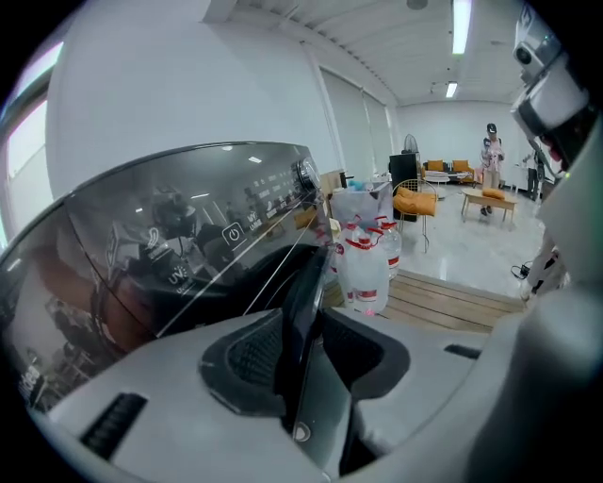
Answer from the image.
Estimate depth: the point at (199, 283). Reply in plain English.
Maybe 8 cm.
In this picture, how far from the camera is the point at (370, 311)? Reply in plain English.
78 cm, roughly.
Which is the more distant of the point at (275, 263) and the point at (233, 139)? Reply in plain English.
The more distant is the point at (233, 139).
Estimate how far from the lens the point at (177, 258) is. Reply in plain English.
It's about 7 cm away.
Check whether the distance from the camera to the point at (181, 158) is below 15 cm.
Yes
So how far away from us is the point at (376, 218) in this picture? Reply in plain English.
Somewhere near 109 cm.
